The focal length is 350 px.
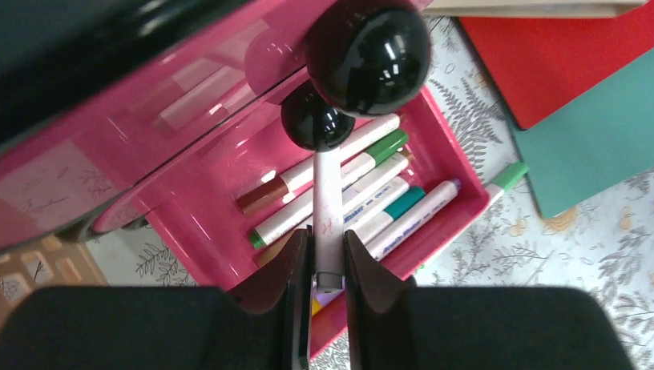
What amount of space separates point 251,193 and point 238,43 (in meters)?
0.15

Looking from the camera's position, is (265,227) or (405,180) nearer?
(265,227)

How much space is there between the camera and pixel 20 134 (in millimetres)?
47

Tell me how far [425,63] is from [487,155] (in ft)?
0.70

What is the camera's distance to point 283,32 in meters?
0.07

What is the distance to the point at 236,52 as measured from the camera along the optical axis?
66 millimetres

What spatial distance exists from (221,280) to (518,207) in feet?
0.76

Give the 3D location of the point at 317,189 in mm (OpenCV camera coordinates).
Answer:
(-4, 2, 137)

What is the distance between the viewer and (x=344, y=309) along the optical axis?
0.659 feet

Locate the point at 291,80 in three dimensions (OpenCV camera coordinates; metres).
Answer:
(-0.012, -0.034, 0.114)

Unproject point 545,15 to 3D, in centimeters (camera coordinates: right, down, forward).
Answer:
(17.3, -13.4, 26.9)

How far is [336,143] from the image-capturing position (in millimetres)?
139

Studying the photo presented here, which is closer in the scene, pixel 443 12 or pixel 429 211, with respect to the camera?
pixel 429 211

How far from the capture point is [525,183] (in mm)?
276

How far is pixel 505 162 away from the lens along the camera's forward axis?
0.27 m

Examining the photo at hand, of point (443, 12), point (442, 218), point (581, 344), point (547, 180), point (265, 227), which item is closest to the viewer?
point (581, 344)

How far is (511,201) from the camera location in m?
0.27

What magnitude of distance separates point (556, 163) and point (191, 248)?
0.28 metres

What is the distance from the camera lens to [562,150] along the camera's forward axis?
11.10 inches

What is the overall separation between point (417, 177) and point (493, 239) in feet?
0.28

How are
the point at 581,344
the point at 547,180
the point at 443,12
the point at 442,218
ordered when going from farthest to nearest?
the point at 547,180 > the point at 443,12 > the point at 442,218 > the point at 581,344

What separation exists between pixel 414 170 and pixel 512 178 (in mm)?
84

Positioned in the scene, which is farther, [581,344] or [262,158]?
[262,158]
